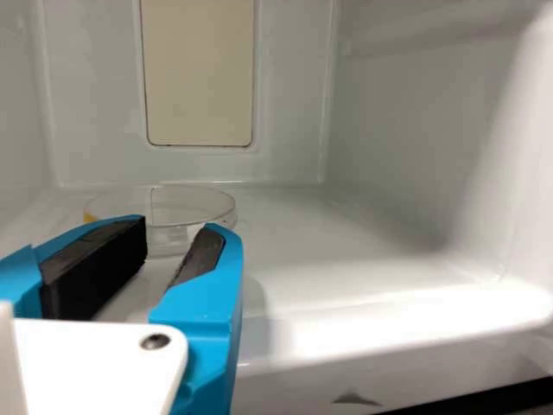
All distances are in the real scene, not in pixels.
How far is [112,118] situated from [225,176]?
0.350 feet

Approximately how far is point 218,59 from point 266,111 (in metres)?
0.06

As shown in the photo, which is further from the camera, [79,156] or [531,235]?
[79,156]

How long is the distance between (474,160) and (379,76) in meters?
0.11

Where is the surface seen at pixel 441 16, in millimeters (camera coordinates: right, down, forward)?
(96, -111, 229)

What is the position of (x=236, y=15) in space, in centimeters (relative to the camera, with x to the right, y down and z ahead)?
(-3.2, -15.4, 31.5)

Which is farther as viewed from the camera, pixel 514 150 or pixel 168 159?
pixel 168 159

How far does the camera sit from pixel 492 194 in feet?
0.67

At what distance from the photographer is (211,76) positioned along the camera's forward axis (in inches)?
13.06

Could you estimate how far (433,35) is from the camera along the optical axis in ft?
0.78

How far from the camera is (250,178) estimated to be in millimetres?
365

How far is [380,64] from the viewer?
0.29m

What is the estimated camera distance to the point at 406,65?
265 mm

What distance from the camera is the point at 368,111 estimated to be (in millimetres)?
314

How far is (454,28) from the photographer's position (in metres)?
0.22

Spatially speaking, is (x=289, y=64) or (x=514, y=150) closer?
(x=514, y=150)

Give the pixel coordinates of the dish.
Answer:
[186, 207]

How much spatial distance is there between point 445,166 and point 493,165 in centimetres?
3.6
